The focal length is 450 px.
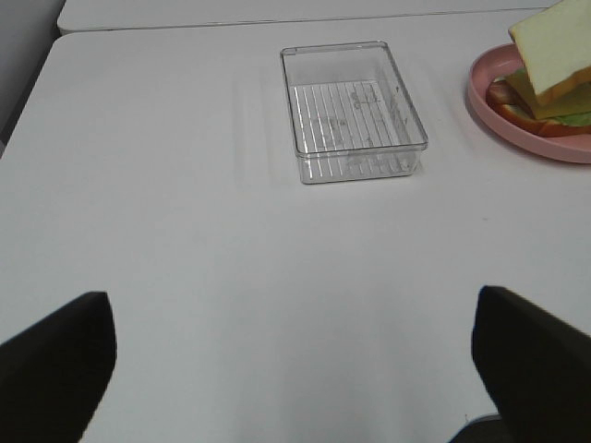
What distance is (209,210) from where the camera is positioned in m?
0.458

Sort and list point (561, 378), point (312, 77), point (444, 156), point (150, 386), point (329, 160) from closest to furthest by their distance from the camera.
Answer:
point (561, 378)
point (150, 386)
point (329, 160)
point (444, 156)
point (312, 77)

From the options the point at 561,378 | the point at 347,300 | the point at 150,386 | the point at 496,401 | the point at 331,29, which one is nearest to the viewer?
the point at 561,378

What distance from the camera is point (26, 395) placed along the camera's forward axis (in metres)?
0.083

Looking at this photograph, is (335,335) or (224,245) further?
(224,245)

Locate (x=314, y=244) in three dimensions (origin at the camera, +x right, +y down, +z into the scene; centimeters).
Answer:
(2.0, 4.1, 43.1)

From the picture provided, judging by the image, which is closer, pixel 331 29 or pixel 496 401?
pixel 496 401

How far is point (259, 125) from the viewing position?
54.3 centimetres

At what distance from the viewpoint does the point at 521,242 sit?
0.430 metres

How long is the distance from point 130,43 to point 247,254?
410 mm

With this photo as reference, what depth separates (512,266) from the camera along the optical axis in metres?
0.413

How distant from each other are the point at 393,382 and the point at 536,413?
269mm

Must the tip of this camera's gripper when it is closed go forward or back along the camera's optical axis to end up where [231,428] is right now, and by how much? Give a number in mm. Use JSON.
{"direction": "forward", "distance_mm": 206}

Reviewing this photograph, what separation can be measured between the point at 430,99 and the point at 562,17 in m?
0.157

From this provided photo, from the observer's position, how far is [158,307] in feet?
1.276

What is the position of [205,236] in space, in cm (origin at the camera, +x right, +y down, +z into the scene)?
(-8.5, 3.4, 43.8)

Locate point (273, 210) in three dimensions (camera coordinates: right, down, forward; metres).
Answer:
(-0.020, 0.010, 0.457)

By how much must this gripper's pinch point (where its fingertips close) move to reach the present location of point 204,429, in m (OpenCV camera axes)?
(-0.063, 0.131, 0.206)

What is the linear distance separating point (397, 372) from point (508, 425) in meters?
0.258

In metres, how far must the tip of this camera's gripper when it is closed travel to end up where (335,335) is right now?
0.264

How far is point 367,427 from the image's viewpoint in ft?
1.070

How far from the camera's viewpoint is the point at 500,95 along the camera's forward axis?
538 millimetres

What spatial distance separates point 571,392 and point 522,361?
0.052 ft

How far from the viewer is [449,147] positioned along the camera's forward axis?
516mm

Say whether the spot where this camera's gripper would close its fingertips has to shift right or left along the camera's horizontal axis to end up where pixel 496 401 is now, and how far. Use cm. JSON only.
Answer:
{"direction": "right", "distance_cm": 4.9}

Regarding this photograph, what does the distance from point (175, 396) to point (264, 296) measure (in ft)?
0.337

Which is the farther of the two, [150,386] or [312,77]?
[312,77]
